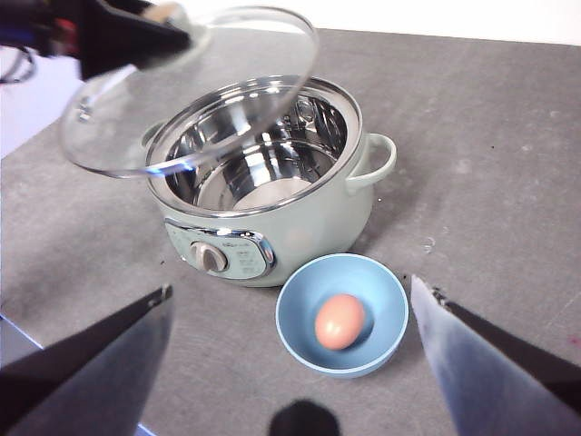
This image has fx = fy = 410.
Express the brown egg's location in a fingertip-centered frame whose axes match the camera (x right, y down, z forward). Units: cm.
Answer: (4.0, 7.0, 24.6)
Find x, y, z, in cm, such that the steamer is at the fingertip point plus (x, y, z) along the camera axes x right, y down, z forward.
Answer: (1.5, -2.3, 24.8)
